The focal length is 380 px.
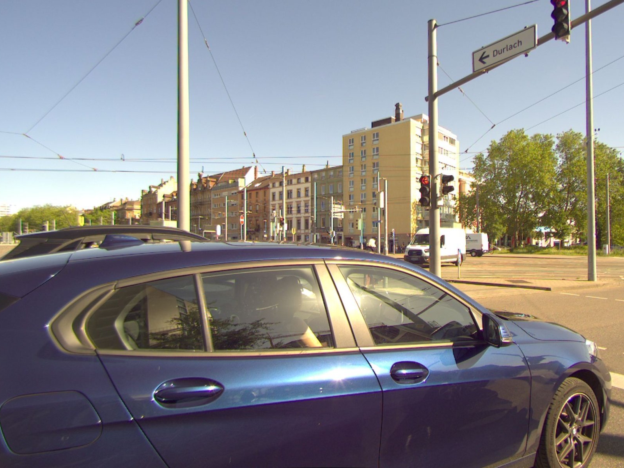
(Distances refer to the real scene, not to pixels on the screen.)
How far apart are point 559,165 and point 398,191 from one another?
83.9 ft

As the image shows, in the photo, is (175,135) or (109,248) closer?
(109,248)

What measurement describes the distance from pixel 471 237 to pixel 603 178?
70.7 feet

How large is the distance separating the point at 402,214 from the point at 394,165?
8.89 metres

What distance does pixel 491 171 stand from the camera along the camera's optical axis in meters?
67.9

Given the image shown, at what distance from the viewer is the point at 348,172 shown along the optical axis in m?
77.2

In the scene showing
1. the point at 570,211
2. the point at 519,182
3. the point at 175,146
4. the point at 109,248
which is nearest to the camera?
the point at 109,248

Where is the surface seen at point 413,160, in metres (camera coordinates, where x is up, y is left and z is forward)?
(12.72, -18.45, 68.61)

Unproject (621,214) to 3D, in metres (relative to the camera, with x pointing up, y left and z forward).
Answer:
(3.07, -49.96, 59.92)

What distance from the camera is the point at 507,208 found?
62.3 metres

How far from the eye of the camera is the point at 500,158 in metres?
63.2

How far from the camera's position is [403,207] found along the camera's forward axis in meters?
67.9

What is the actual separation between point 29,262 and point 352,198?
7537 cm

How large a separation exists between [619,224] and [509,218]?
57.9 ft

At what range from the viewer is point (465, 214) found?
63.5m

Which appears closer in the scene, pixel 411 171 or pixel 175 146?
pixel 175 146

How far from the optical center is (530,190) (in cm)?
6697

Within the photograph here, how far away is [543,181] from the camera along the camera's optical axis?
56921 millimetres

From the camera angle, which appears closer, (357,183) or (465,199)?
(465,199)

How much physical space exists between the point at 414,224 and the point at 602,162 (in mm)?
31972

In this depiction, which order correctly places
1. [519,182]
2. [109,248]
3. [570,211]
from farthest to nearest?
[570,211] → [519,182] → [109,248]

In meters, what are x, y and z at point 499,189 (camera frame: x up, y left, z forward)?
(7.11, -31.50, 63.21)

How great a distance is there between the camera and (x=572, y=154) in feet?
199
